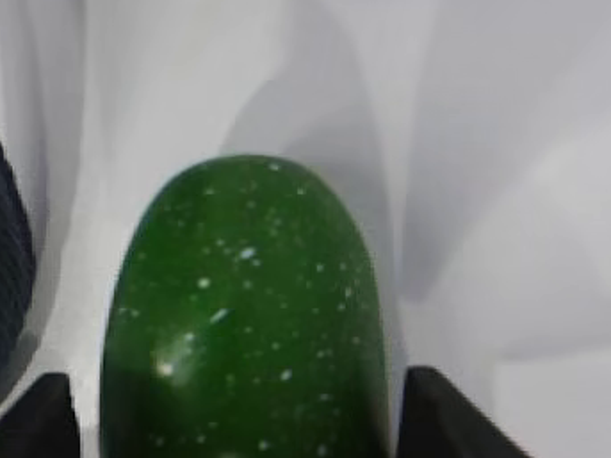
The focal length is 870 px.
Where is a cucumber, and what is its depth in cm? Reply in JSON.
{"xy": [244, 414], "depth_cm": 10.9}
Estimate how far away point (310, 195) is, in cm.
11.8
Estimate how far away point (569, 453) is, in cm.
14.8
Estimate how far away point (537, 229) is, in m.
0.141
